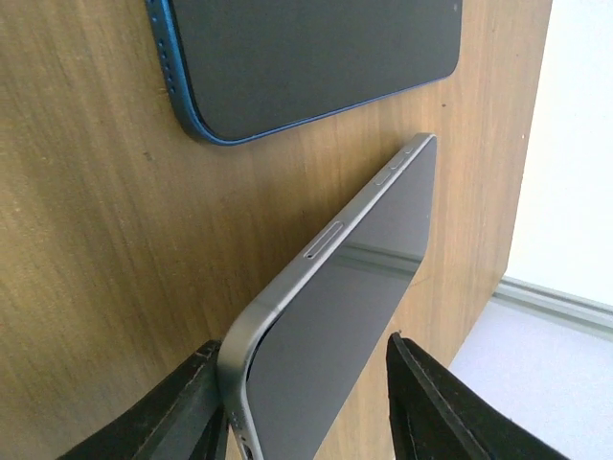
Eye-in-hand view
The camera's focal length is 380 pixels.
nearer the camera? the point at (x=62, y=384) or the point at (x=545, y=374)
(A) the point at (x=62, y=384)
(B) the point at (x=545, y=374)
A
which of the point at (x=477, y=164) and the point at (x=293, y=279) does the camera see from farther away
(A) the point at (x=477, y=164)
(B) the point at (x=293, y=279)
A
Can you tell how far the point at (x=166, y=391) is from the camera?
(A) 33 millimeters
(B) 66 millimeters
B
What's the depth to the point at (x=185, y=380)?
(A) 70 millimeters
(B) 110 millimeters
A
What distance separates the point at (x=166, y=391) from the point at (x=293, y=279)?
(A) 73 millimeters
(B) 37 millimeters
(C) 144 millimeters
(D) 283 millimeters
B
Is the point at (x=249, y=63) less than 40 millimeters out from the lens?
(A) Yes
(B) No
B
